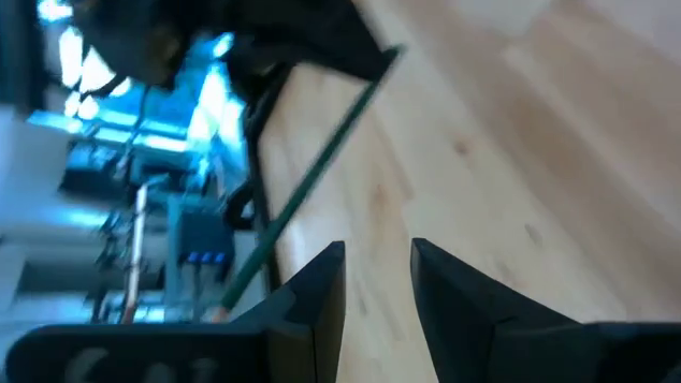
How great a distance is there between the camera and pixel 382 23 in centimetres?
34.0

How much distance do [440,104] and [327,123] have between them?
6.81 inches

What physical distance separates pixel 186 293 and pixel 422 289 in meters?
3.752

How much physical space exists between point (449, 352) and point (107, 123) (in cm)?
473.8

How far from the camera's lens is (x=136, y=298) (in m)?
2.985

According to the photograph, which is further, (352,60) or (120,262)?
(120,262)

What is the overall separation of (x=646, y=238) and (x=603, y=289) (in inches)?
1.15

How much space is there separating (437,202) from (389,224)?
2.15 inches

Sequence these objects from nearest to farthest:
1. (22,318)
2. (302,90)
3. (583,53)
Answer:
(583,53) < (302,90) < (22,318)

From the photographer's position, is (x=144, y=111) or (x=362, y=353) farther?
(x=144, y=111)

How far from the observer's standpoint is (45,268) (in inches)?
122.93

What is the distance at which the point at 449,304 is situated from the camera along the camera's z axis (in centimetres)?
7.5

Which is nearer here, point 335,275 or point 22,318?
point 335,275

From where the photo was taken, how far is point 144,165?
12.844 ft

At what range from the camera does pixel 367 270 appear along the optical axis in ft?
1.011

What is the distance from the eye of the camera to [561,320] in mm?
59

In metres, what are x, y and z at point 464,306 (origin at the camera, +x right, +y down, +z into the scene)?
(0.024, 0.023, 0.068)

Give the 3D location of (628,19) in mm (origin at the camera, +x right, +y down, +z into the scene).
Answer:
(139, -83, 166)

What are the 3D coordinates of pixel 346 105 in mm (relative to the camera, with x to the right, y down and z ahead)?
(7, -93, 378)

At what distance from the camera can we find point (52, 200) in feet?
11.147

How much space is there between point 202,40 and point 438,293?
0.182m

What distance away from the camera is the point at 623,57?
0.165 m

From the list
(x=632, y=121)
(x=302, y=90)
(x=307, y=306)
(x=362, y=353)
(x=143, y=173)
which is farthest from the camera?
(x=143, y=173)
